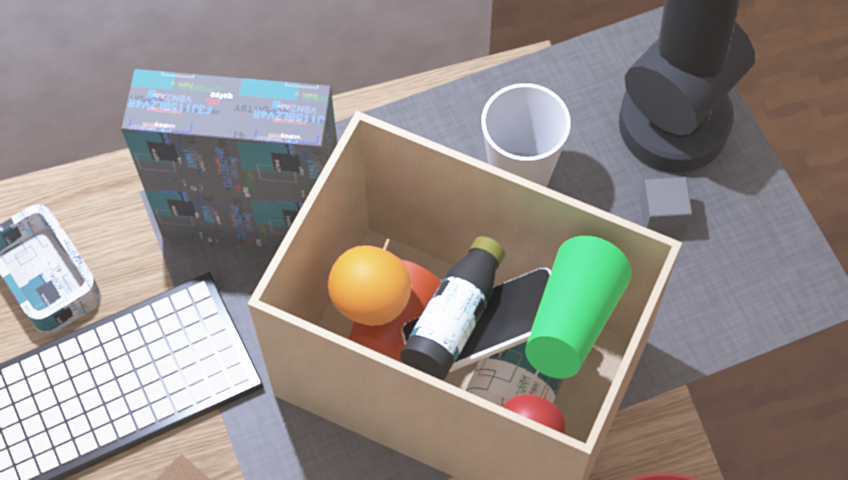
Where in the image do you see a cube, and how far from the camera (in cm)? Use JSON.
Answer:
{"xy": [666, 205], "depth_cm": 144.0}

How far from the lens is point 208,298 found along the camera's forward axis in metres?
1.429

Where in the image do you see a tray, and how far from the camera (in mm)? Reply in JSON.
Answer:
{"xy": [45, 270], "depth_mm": 1455}

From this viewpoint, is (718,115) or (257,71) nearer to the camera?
(718,115)

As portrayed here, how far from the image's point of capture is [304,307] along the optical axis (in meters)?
1.353

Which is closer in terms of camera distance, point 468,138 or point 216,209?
point 216,209

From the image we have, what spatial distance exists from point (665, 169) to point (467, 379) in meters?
0.301

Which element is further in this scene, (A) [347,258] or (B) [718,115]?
(B) [718,115]

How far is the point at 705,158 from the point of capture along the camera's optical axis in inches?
58.40

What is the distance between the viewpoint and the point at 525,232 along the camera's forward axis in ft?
4.339

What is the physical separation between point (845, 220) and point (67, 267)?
1189 mm

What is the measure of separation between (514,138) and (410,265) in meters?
0.222

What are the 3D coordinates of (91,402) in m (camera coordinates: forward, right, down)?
(1.380, -0.310, 0.152)

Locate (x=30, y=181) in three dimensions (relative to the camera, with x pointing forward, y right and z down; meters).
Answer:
(1.502, -0.399, -0.059)

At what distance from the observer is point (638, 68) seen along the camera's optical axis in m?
1.399

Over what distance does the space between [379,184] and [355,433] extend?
0.234 metres

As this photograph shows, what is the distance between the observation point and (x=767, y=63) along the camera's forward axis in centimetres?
226.9

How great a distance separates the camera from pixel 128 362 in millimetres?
1398

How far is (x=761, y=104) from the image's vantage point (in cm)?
223.7
